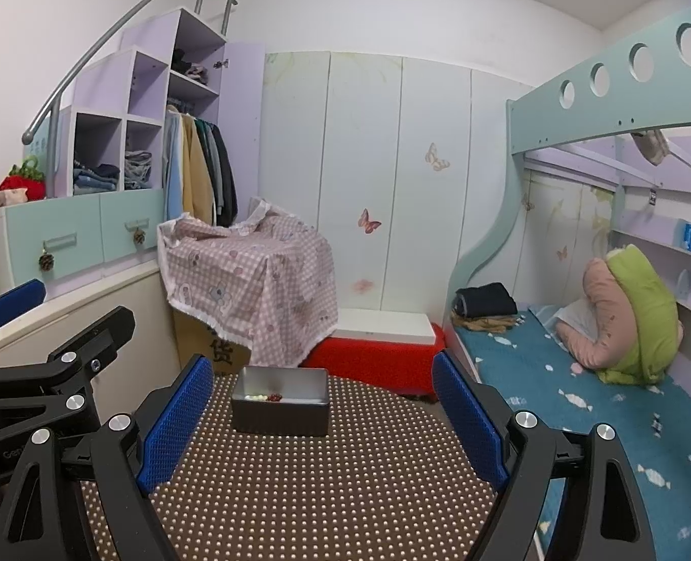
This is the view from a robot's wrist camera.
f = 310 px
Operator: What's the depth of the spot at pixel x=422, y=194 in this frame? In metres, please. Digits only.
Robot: 1.628
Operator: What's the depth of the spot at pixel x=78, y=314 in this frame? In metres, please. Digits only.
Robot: 0.641
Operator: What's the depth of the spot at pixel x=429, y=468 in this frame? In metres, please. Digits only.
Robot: 0.376
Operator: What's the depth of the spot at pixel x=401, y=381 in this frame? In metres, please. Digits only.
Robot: 1.534
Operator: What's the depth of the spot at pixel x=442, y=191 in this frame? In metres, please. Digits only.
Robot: 1.610
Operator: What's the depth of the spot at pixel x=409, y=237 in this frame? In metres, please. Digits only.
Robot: 1.699
